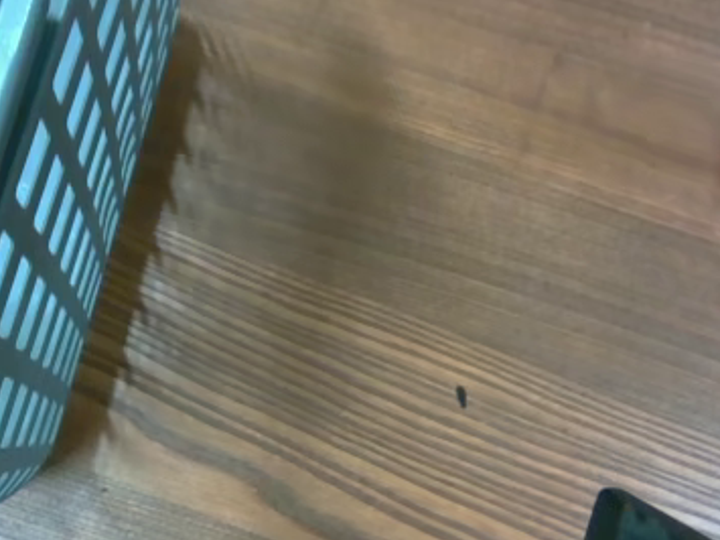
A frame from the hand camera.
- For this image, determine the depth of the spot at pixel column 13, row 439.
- The depth is 0.229 m.
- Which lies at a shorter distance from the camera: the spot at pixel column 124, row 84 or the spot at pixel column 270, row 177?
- The closer one is the spot at pixel column 124, row 84.
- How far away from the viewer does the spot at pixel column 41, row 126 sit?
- Estimated at 0.179 m.
